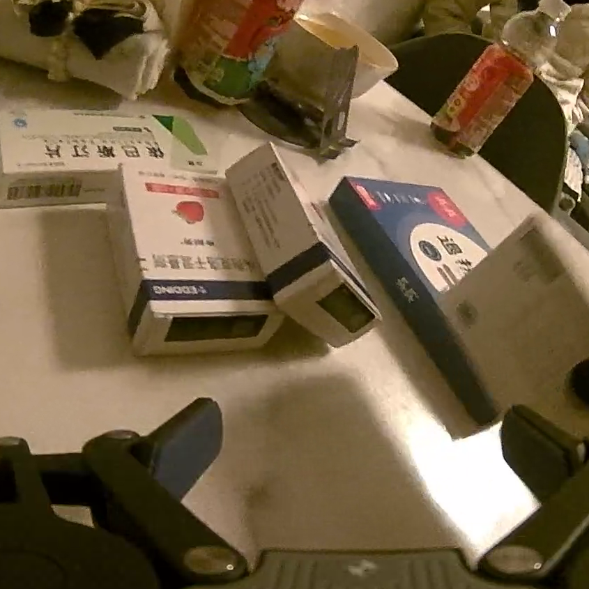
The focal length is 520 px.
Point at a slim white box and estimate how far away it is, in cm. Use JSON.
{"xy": [54, 157], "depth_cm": 19.6}
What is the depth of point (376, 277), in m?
0.303
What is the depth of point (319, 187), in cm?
34.1
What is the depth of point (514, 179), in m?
0.856
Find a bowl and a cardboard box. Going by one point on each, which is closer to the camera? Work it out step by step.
Bowl: pixel (302, 49), depth ≈ 39.1 cm
Cardboard box: pixel (314, 282), depth ≈ 19.5 cm
Compare the depths: 19.5 < 39.1
Answer: cardboard box
